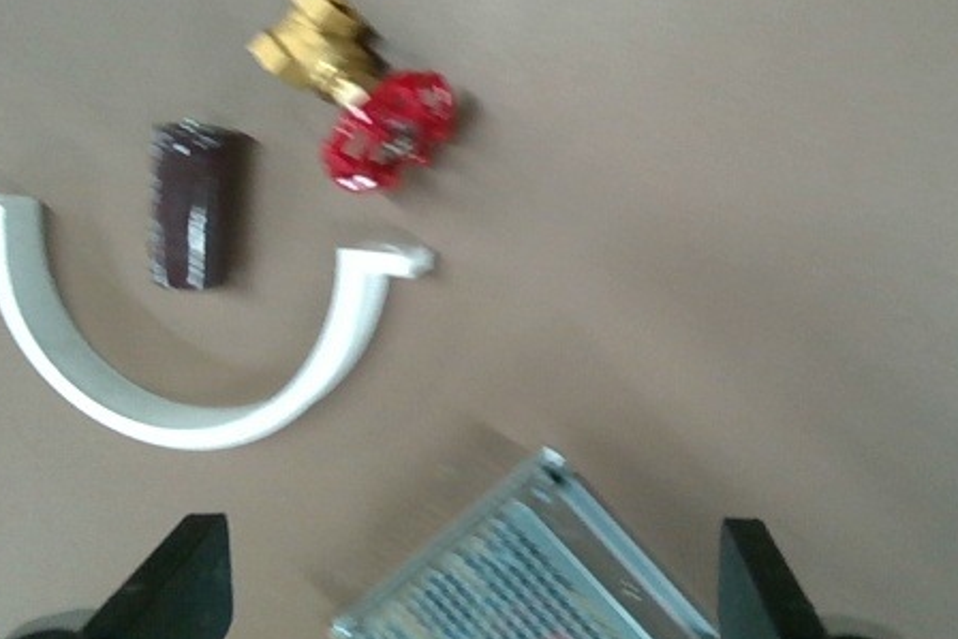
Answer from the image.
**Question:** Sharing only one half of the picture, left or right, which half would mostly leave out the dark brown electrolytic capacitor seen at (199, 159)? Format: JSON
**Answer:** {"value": "right"}

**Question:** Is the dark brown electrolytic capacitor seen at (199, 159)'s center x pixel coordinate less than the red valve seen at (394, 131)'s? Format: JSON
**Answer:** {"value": "yes"}

